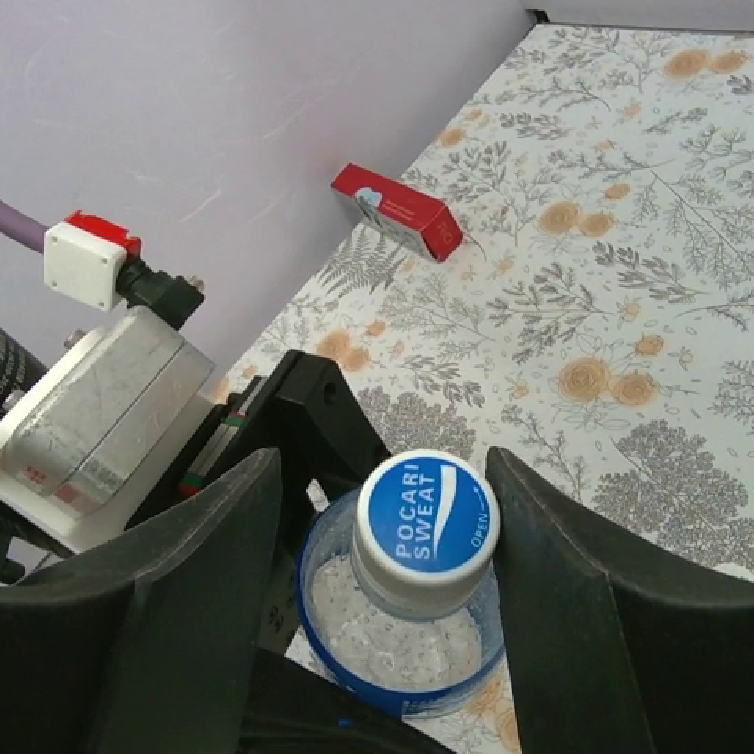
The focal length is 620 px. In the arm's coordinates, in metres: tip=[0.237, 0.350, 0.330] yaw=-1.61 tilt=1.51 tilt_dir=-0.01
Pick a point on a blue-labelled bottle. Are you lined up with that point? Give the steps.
Blue-labelled bottle: pixel (398, 588)
Where the gripper would land if it went straight down: (657, 679)
Gap right in the image ≈ 0.009 m (as if seen from straight overhead; perspective puts the point's pixel left of the landing spot)
Gap up in the image ≈ -0.033 m (as if seen from straight overhead; perspective puts the point's pixel above the landing spot)
Image right, in the arm's axes = (cos(yaw), sin(yaw)) = (cos(-1.61), sin(-1.61)) = (-0.039, -0.999)
Image up, in the arm's axes = (-sin(yaw), cos(yaw)) = (0.999, -0.039)
Move = gap right × image right + gap up × image up = 0.009 × (-0.039, -0.999) + (-0.033) × (0.999, -0.039) = (-0.033, -0.008) m
Target = tip + move = (0.237, 0.350) + (-0.033, -0.008) = (0.204, 0.342) m
Distance to move = √((-0.033)² + (-0.008)²) = 0.034 m
Lined up (within 0.02 m)? 0.034 ≥ 0.02, so no
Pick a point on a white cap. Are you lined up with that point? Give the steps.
White cap: pixel (426, 517)
Where the gripper would land if it went straight down: (657, 679)
Gap right in the image ≈ 0.017 m (as if seen from straight overhead; perspective puts the point's pixel left of the landing spot)
Gap up in the image ≈ -0.020 m (as if seen from straight overhead; perspective puts the point's pixel above the landing spot)
Image right, in the arm's axes = (cos(yaw), sin(yaw)) = (cos(-1.61), sin(-1.61)) = (-0.039, -0.999)
Image up, in the arm's axes = (-sin(yaw), cos(yaw)) = (0.999, -0.039)
Move = gap right × image right + gap up × image up = 0.017 × (-0.039, -0.999) + (-0.020) × (0.999, -0.039) = (-0.021, -0.016) m
Target = tip + move = (0.237, 0.350) + (-0.021, -0.016) = (0.216, 0.334) m
Distance to move = √((-0.021)² + (-0.016)²) = 0.026 m
Lined up (within 0.02 m)? 0.026 ≥ 0.02, so no
